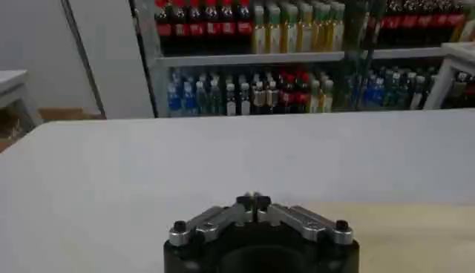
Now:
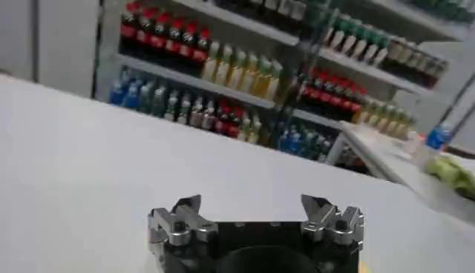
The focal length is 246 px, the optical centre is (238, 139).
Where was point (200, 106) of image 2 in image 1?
[260, 84]
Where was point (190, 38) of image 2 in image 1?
[230, 12]
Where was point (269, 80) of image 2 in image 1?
[332, 27]
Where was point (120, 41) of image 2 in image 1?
[161, 42]
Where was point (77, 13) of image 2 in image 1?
[113, 32]
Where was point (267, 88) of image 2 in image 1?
[332, 37]
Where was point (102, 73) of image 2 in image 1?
[156, 82]
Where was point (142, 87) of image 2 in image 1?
[197, 84]
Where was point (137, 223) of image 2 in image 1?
out of view
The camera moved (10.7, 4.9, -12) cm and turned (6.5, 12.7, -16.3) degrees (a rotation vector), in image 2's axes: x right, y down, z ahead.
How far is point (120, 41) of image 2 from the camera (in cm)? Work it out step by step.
In image 1: (161, 42)
Lens distortion: small
Without the rotation = (161, 42) rotated by (-6.5, -12.7, 16.3) degrees = (131, 40)
Parallax in x = 131 - 120 = 11 px
Pixels from centre = 131 - 238 = -107 px
Depth = (focal length · move right - pixels from centre · move ahead) / parallax = (246 · 10.7 - (-107) · (-12)) / 11 = (2632.2 - 1284) / 11 = 1348.2 / 11 = 122.6 cm
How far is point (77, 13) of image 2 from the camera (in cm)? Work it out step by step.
In image 1: (113, 32)
Lens distortion: small
Without the rotation = (113, 32) rotated by (-6.5, -12.7, 16.3) degrees = (81, 11)
Parallax in x = 81 - 77 = 4 px, too small to triangulate
Depth ≈ 161.7 cm
